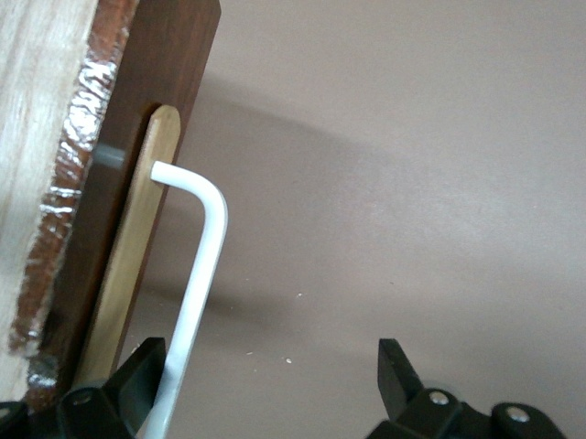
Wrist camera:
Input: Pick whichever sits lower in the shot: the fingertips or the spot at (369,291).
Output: the fingertips
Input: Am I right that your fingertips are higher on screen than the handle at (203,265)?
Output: no
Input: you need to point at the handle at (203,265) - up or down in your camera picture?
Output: up
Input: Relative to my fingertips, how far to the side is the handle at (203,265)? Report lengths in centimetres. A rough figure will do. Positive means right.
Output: -2
